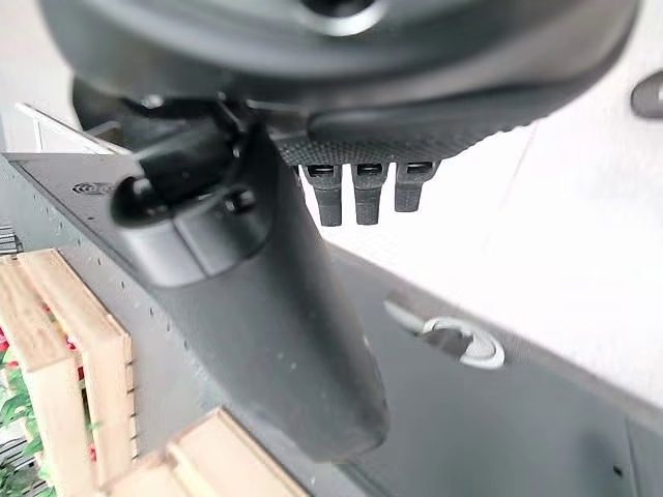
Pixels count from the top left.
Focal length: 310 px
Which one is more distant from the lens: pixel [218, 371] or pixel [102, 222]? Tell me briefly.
Pixel [102, 222], I'd say.
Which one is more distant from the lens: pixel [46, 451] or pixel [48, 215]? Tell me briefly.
Pixel [48, 215], I'd say.
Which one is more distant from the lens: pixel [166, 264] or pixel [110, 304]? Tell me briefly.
Pixel [110, 304], I'd say.
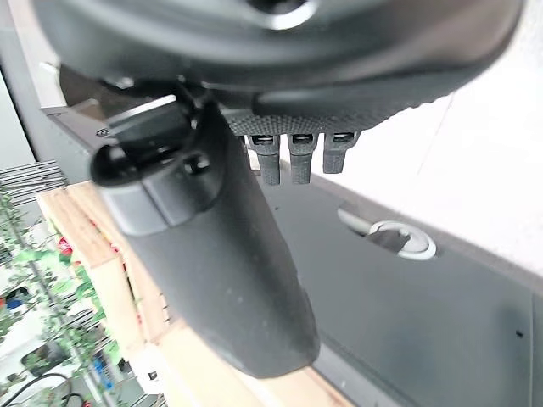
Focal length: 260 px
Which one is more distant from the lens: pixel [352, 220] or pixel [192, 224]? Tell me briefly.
Pixel [352, 220], I'd say.
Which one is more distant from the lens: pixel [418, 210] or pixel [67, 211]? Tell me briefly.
Pixel [67, 211], I'd say.
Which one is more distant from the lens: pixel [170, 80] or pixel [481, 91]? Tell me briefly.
Pixel [481, 91], I'd say.
